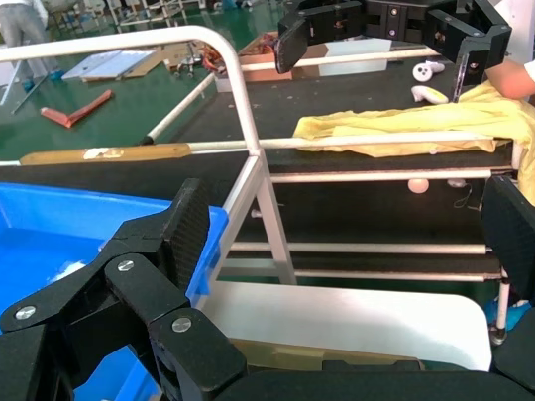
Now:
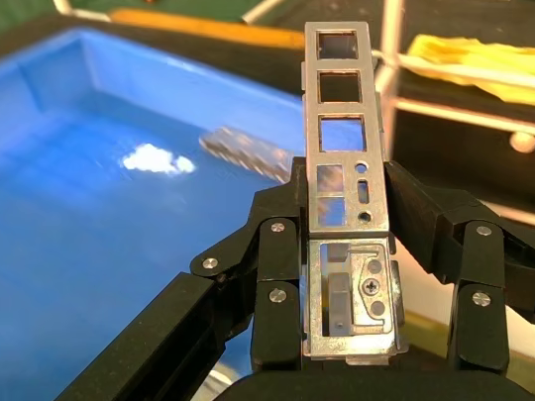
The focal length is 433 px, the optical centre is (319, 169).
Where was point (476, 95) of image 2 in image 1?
[353, 157]
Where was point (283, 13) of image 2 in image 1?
[186, 122]
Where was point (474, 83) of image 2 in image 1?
[348, 148]
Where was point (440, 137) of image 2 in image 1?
[344, 196]
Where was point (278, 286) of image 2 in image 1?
on the gripper
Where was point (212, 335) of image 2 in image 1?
on the gripper
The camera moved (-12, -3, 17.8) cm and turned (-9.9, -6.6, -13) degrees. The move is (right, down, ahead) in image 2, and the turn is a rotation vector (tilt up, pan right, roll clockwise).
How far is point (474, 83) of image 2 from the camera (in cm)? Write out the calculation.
In image 1: (348, 148)
Lens distortion: small
Corrected for the turn = (348, 148) rotated by (9.9, 6.6, 13) degrees = (412, 84)
Shift in x = 412 − 474 = -62 px
Pixels from centre = 412 − 319 = 93 px
Depth = (focal length × move right − pixels from centre × move ahead) / shift = (433 × (-12) − 93 × 17.8) / (-62) = (-5196 − 1655.4) / (-62) = -6851.4 / (-62) = 110.5 cm
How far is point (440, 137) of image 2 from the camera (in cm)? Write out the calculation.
In image 1: (344, 196)
Lens distortion: small
Corrected for the turn = (344, 196) rotated by (9.9, 6.6, 13) degrees = (396, 132)
Shift in x = 396 − 440 = -44 px
Pixels from centre = 396 − 319 = 77 px
Depth = (focal length × move right − pixels from centre × move ahead) / shift = (433 × (-12) − 77 × 17.8) / (-44) = (-5196 − 1370.6) / (-44) = -6566.6 / (-44) = 149.2 cm
